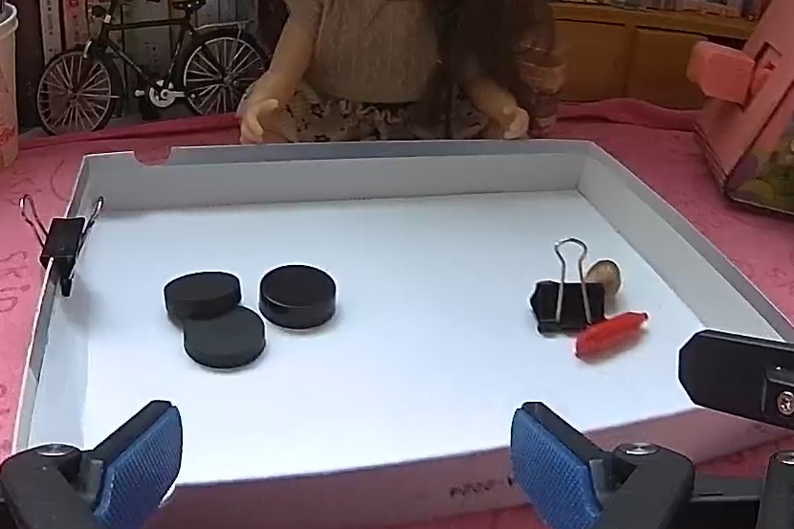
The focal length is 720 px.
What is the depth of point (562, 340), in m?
0.314
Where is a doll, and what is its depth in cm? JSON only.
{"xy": [406, 20], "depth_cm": 43.9}
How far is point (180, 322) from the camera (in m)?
0.304
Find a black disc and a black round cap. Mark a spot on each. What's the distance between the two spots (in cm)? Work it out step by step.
Black disc: at (295, 292), depth ≈ 31.2 cm
Black round cap: at (199, 297), depth ≈ 29.9 cm
Offset in the image plane ≈ 4.0 cm
Depth offset = 31.2 - 29.9 = 1.3 cm
Straight-line distance = sqrt(offset in the image plane^2 + depth offset^2) = sqrt(4.0^2 + 1.3^2) = 4.2 cm
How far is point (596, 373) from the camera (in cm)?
29.5
